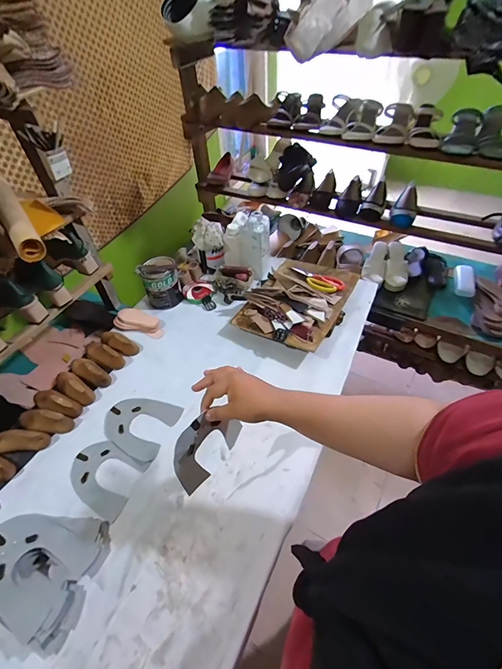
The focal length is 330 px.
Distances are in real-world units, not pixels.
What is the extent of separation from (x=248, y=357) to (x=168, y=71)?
4.643 ft

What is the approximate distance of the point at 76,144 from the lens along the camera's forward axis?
122.2cm

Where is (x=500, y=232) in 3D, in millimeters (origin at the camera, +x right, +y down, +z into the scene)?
(771, -313, 1034)

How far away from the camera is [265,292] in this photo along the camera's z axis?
0.976 m

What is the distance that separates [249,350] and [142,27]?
1399mm

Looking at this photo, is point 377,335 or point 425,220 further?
point 377,335

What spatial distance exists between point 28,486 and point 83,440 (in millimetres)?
135

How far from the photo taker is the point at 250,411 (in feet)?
1.632

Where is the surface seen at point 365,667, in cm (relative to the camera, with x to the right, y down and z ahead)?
(7.6, 22.0, 21.6)

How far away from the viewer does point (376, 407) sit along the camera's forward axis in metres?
0.472

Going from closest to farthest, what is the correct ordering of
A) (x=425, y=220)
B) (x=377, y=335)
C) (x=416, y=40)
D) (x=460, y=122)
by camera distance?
(x=416, y=40), (x=460, y=122), (x=425, y=220), (x=377, y=335)

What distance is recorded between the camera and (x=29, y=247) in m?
0.688

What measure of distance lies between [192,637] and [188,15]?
149.7cm

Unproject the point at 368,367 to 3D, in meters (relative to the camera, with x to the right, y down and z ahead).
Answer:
(0.606, 0.172, 1.711)

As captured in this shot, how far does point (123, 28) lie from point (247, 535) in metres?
1.736

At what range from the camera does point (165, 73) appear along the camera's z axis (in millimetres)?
1502

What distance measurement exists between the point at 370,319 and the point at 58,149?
112.3 centimetres

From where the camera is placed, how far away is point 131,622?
0.552m

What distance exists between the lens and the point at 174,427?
2.578 ft

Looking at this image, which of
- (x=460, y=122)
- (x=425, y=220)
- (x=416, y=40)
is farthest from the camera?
(x=425, y=220)

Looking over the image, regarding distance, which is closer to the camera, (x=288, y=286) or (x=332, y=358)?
(x=332, y=358)

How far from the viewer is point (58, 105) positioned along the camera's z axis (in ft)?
3.682

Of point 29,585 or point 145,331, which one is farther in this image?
point 145,331
